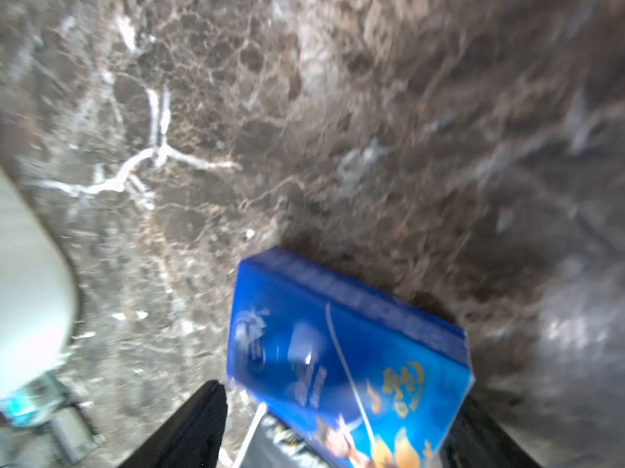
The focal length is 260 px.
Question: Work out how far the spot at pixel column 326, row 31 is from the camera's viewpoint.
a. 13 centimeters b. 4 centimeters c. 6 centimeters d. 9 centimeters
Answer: d

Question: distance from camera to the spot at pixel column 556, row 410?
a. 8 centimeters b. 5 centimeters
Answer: a

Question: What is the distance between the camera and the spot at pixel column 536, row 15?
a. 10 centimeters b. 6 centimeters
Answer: b

